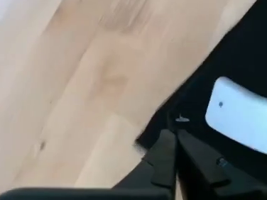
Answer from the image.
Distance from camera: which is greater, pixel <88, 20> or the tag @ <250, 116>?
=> Pixel <88, 20>.
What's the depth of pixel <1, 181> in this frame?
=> Approximately 20.3cm.
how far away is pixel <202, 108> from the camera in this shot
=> Approximately 17.9cm.
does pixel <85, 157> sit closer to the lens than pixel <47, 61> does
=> Yes.
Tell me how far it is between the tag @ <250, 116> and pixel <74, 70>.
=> Approximately 15.5cm.
